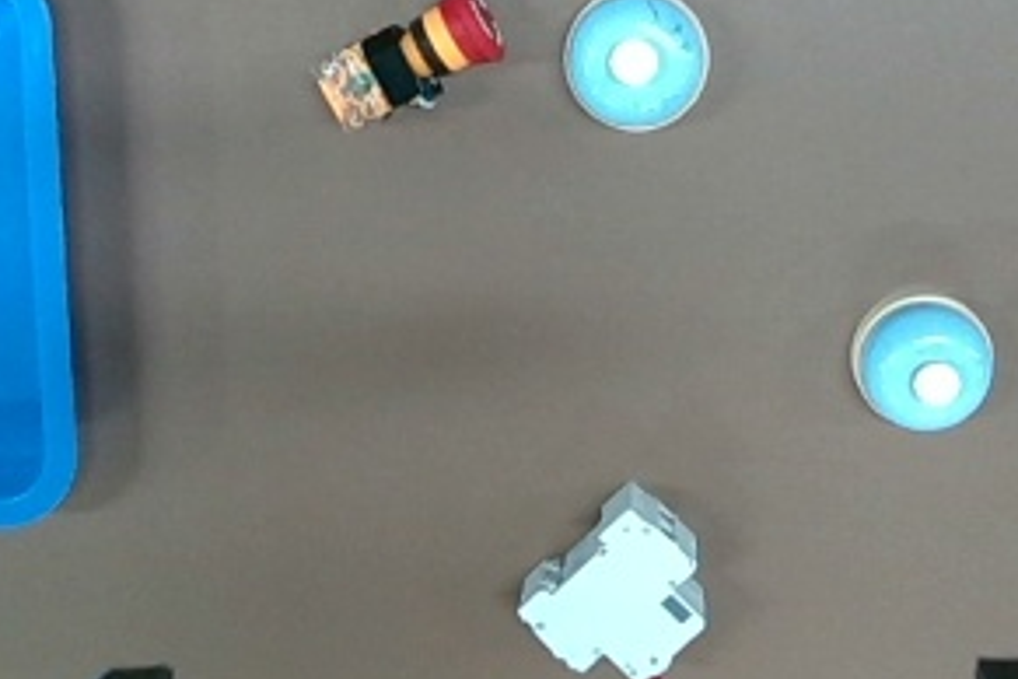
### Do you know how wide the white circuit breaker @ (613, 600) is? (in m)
0.083 metres

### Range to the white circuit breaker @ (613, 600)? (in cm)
61.4 centimetres

